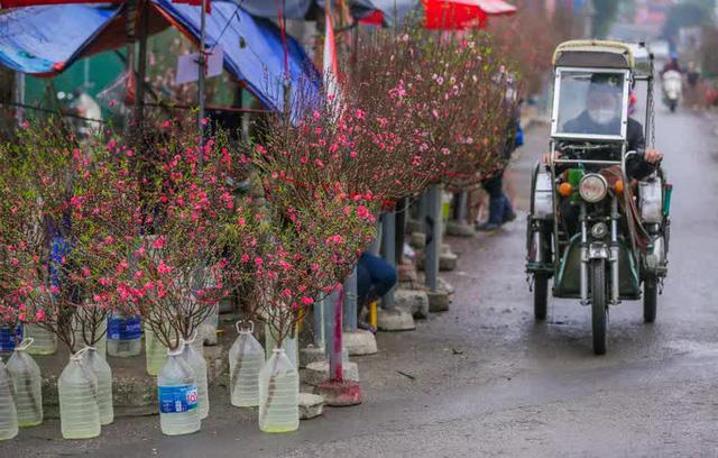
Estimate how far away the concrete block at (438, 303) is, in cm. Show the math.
Edge pixels: (428, 301), (451, 301)
True size ≈ 20.2 cm
Apparent size = 451 - 428 = 23 px
Focal length ≈ 1360 px
Distance = focal length · true size / apparent size = 1360 · 20.2 / 23 = 1194.4 cm
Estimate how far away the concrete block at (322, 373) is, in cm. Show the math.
Edge pixels: (302, 376), (358, 371)
True size ≈ 37.3 cm
Apparent size = √((358 - 302)² + (376 - 371)²) = 56 px
Distance = focal length · true size / apparent size = 1360 · 37.3 / 56 = 905.9 cm
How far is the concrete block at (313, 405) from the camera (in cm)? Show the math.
Edge pixels: (308, 392), (308, 419)
True size ≈ 16.2 cm
Apparent size = 419 - 392 = 27 px
Distance = focal length · true size / apparent size = 1360 · 16.2 / 27 = 816.0 cm
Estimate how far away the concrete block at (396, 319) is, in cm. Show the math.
Edge pixels: (377, 321), (414, 320)
True size ≈ 30.2 cm
Apparent size = √((414 - 377)² + (321 - 320)²) = 37 px
Distance = focal length · true size / apparent size = 1360 · 30.2 / 37 = 1110.1 cm
